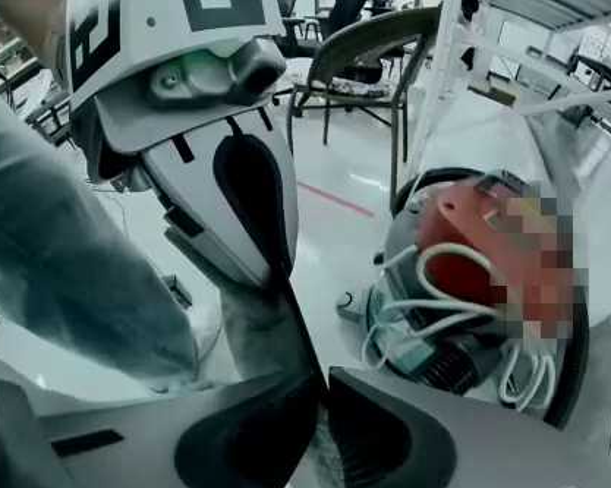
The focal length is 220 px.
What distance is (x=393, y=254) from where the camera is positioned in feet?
0.98

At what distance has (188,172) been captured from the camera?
93 millimetres

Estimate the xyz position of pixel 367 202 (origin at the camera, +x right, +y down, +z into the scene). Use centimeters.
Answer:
(24.1, -16.4, 84.5)

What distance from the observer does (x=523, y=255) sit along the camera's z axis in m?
0.16

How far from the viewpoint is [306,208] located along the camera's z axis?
85.1 centimetres

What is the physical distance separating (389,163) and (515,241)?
36.94 inches

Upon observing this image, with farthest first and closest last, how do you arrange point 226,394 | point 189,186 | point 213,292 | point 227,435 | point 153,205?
1. point 153,205
2. point 213,292
3. point 189,186
4. point 226,394
5. point 227,435

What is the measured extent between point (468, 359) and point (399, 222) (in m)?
0.22

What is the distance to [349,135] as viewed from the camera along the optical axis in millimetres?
1215

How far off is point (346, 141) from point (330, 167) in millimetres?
288

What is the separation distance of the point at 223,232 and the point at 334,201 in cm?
79.0

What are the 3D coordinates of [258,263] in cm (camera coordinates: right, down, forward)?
(-2.7, 1.1, 12.5)

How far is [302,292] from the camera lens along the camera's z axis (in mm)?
650

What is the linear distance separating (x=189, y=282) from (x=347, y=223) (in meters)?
0.58

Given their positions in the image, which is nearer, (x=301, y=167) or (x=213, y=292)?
(x=213, y=292)

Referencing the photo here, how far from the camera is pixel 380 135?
1.21 m

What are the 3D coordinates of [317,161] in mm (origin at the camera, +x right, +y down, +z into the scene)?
(52, -401, 1049)

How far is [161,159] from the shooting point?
85mm

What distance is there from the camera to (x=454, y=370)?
0.15 m

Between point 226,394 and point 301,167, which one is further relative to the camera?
point 301,167

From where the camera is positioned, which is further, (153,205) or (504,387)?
(153,205)

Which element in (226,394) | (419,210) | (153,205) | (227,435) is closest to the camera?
(227,435)

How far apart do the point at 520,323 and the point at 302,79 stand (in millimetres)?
771
